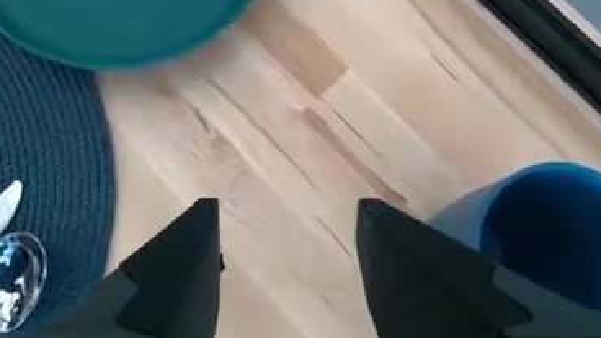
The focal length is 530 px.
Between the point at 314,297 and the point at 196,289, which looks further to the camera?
the point at 314,297

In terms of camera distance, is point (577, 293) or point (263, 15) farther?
point (263, 15)

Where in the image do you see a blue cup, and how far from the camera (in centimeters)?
(570, 239), 28.5 centimeters

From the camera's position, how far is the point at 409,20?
35.5cm

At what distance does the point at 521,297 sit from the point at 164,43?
0.291 meters

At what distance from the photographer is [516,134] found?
0.352 meters

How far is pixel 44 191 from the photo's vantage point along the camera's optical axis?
0.301 meters

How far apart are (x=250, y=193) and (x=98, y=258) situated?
0.315 feet

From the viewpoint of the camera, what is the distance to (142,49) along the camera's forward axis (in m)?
0.320

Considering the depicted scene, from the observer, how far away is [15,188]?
0.297 m

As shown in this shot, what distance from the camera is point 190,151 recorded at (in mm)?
321

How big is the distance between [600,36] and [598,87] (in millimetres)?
34

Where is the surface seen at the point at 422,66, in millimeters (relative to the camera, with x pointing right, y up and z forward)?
(77, 67, 351)

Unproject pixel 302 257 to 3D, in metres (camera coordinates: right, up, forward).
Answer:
(0.000, -0.052, 0.321)

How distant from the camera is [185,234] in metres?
0.086

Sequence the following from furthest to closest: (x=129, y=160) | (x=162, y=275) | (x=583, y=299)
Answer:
(x=129, y=160) → (x=583, y=299) → (x=162, y=275)

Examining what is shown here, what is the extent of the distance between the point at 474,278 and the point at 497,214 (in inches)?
10.37

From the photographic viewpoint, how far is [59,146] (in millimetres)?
306
